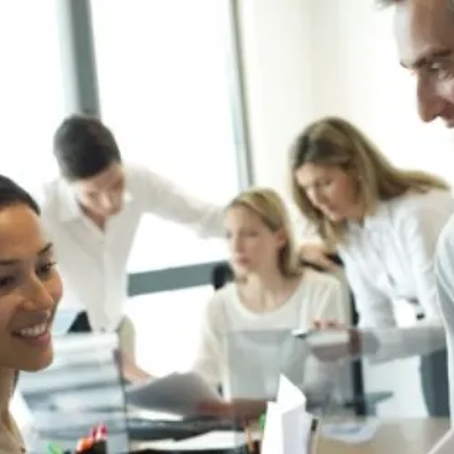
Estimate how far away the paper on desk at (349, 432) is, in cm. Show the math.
Endpoints: (318, 431), (379, 427)
Actual size ≈ 12.0 cm
Apparent size = √((379 − 318)² + (431 − 427)²) = 61 px
Focal length ≈ 1420 px
Distance from the camera = focal length × actual size / apparent size = 1420 × 12.0 / 61 = 279.3 cm
